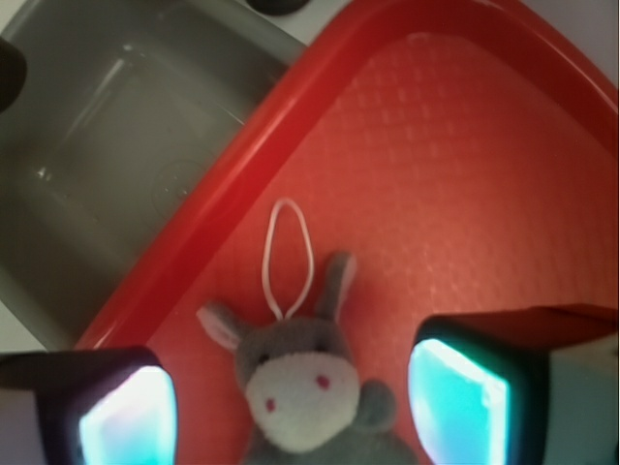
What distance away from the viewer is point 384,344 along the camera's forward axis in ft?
0.40

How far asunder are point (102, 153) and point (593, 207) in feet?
0.81

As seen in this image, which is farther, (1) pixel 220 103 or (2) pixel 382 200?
(1) pixel 220 103

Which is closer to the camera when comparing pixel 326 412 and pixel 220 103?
pixel 326 412

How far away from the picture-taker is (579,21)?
0.377 feet

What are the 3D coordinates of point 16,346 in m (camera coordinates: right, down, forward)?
(-0.130, 0.051, 0.137)

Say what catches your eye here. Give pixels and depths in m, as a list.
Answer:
- mouse (302, 387): 0.084 m

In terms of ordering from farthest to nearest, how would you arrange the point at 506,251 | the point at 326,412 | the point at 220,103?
the point at 220,103, the point at 506,251, the point at 326,412

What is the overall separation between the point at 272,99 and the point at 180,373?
112 millimetres

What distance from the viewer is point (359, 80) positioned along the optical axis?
128mm

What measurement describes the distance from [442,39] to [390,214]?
0.254 ft

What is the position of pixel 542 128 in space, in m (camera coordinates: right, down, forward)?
(0.101, -0.044, 0.122)

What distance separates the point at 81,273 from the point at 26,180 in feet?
0.24

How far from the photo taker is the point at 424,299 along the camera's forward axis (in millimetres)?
121

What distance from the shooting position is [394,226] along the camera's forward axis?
12.4 centimetres

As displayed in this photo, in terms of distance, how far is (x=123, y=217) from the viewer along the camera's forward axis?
182mm

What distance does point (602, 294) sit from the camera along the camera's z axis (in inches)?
4.57

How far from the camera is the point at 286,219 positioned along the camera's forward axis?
12.7 cm
